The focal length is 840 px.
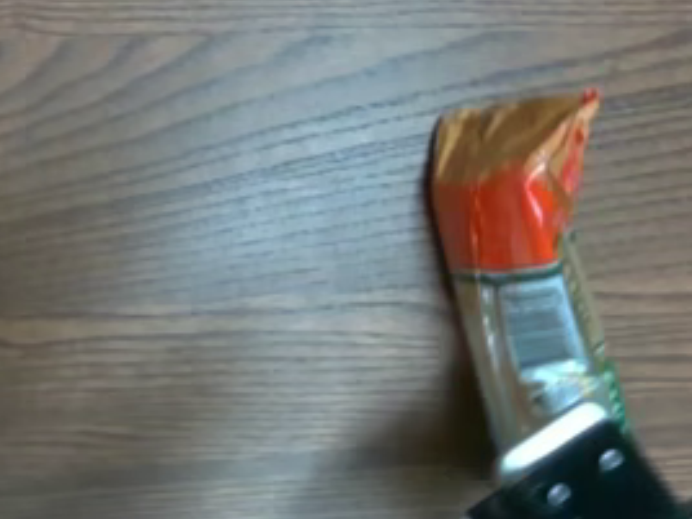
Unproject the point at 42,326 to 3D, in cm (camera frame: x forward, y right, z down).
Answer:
(36.5, -13.6, 3.0)

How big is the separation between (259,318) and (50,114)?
0.429ft

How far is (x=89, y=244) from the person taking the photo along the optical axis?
1.210 feet

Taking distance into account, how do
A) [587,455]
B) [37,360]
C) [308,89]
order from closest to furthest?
1. [587,455]
2. [37,360]
3. [308,89]

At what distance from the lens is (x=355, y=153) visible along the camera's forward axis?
1.289ft

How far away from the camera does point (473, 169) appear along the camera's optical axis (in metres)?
0.38

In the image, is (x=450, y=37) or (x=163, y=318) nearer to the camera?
(x=163, y=318)

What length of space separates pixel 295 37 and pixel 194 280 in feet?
0.40

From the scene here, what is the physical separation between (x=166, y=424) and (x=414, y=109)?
0.18 m

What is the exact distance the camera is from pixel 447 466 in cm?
40.2

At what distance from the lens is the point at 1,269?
1.185 feet

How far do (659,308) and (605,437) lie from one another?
158mm

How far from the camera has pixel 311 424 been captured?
1.274 feet

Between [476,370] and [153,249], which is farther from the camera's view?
[476,370]

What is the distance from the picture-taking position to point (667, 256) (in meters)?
0.42

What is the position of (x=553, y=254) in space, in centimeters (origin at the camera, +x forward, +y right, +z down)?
(37.3, 8.9, -0.2)

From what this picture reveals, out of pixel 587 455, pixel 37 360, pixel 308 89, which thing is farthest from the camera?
pixel 308 89

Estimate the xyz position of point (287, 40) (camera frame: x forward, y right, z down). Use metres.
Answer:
(0.387, -0.027, -0.100)

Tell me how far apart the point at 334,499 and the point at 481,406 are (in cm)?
8.3

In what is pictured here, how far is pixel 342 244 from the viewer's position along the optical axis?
1.284ft

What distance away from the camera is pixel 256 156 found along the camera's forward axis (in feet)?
1.26

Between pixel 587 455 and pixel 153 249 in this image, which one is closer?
pixel 587 455

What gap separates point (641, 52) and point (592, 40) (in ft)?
0.08
